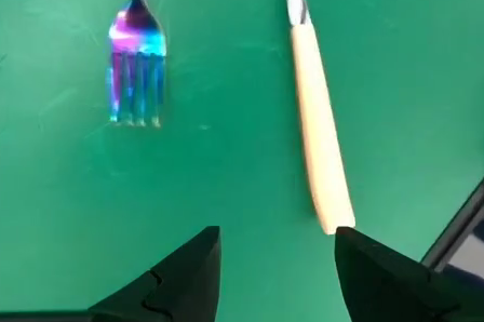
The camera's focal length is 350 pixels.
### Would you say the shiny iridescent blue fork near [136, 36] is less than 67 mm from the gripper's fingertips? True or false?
False.

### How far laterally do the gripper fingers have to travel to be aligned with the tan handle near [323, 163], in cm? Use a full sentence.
The lateral move that lines the hand up with the tan handle near [323, 163] is 2.9 cm right.

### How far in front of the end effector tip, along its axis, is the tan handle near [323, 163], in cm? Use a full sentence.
Along where the gripper points, the separation between its tips and the tan handle near [323, 163] is 7.7 cm.

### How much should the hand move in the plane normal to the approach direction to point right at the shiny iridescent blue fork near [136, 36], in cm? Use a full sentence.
The in-plane displacement from the gripper axis to the shiny iridescent blue fork near [136, 36] amounts to 5.9 cm left and 6.3 cm up.

